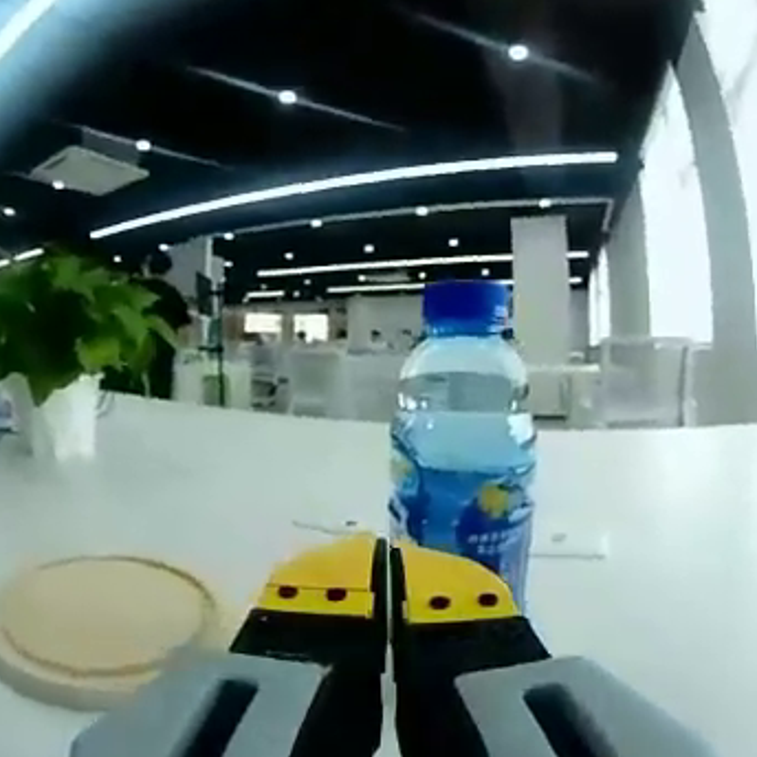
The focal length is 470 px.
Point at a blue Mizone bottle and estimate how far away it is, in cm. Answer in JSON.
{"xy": [463, 428], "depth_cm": 18.7}
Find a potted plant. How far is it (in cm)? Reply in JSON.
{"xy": [51, 322], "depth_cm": 49.3}
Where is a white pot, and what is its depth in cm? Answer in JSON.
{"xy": [56, 432], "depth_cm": 54.2}
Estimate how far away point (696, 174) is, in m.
2.279
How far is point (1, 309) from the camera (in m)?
0.441
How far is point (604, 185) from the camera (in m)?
4.601
